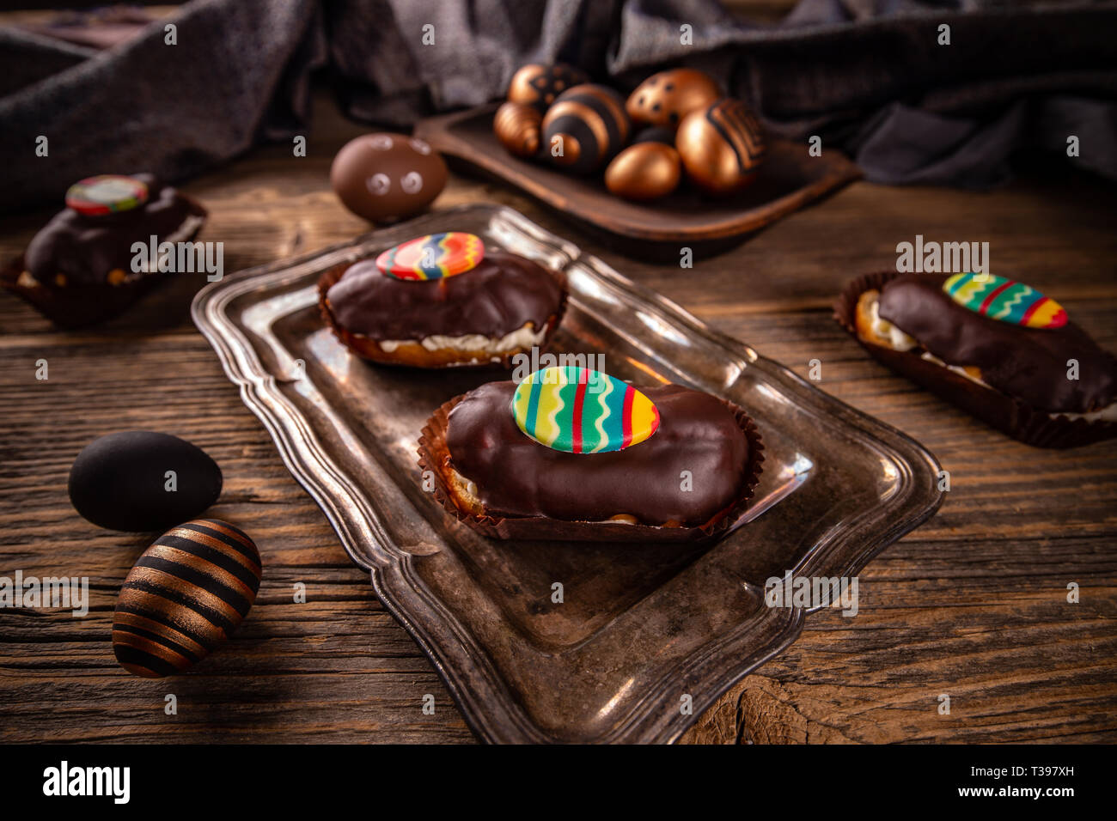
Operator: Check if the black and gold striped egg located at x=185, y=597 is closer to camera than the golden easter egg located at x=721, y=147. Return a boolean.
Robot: True
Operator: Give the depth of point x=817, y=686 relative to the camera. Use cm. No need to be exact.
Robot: 30 cm
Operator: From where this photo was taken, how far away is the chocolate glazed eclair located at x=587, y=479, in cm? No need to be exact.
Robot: 31 cm
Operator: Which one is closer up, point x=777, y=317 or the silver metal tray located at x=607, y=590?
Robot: The silver metal tray located at x=607, y=590
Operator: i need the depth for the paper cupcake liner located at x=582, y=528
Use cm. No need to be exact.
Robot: 32 cm
